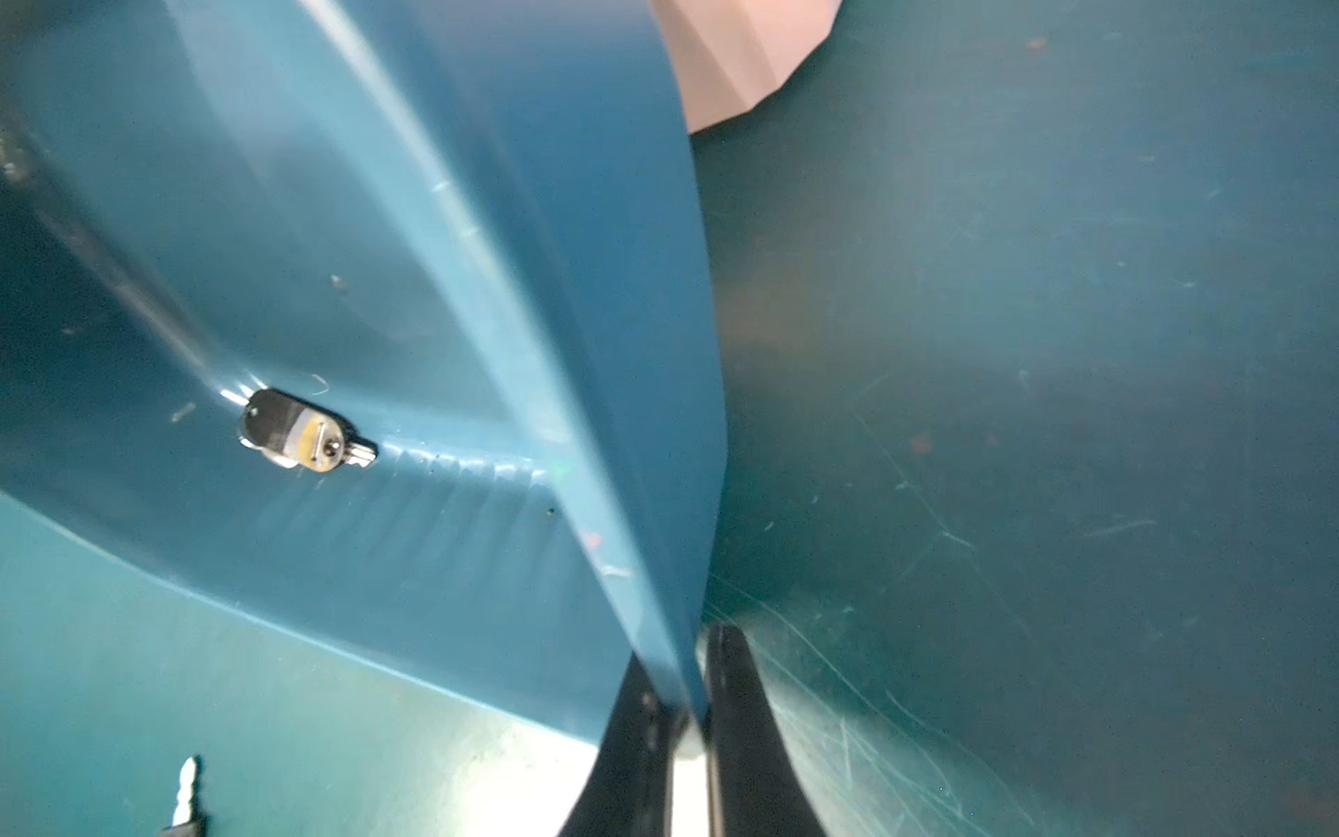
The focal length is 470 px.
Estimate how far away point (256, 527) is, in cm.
17.5
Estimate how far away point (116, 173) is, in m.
0.133
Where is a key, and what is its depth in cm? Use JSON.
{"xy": [300, 434], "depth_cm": 17.4}
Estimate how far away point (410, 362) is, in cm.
15.2
